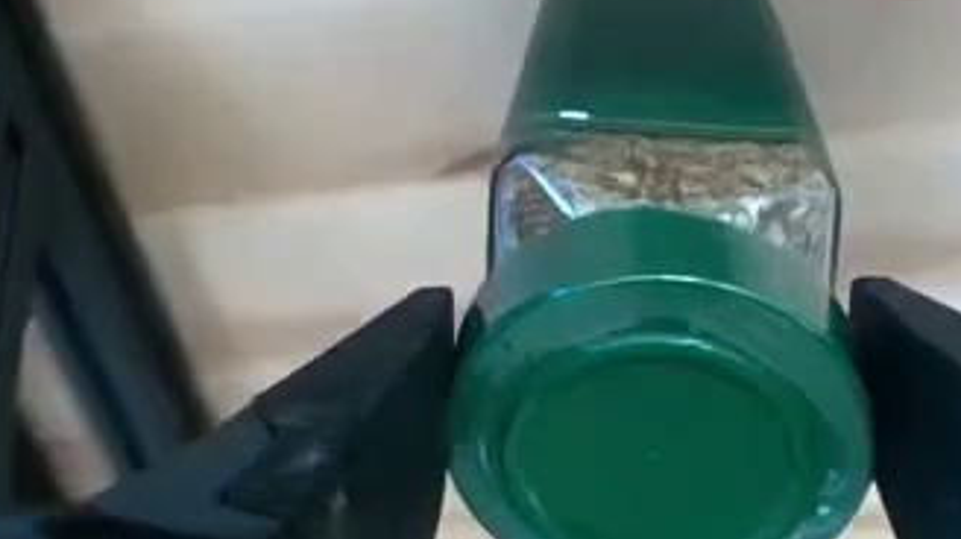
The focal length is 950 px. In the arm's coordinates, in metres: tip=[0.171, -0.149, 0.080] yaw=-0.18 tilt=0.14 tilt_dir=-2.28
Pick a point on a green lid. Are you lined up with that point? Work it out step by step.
Green lid: pixel (657, 476)
Going straight down, the gripper lands at: (642, 325)
Offset right in the picture ≈ 0.001 m
Offset up in the picture ≈ -0.001 m
Picture right, in the arm's axes = (cos(yaw), sin(yaw)) = (cos(-0.18), sin(-0.18)) = (0.984, -0.179)
Picture up, in the arm's axes = (-sin(yaw), cos(yaw)) = (0.179, 0.984)
Move = offset right × picture right + offset up × picture up = 0.001 × (0.984, -0.179) + (-0.001) × (0.179, 0.984) = (0.001, -0.001) m
New position = tip + move = (0.171, -0.149) + (0.001, -0.001) = (0.172, -0.150) m
Distance to move = √(0.001² + (-0.001)²) = 0.001 m
Lined up (within 0.02 m)? 0.001 < 0.02, so yes
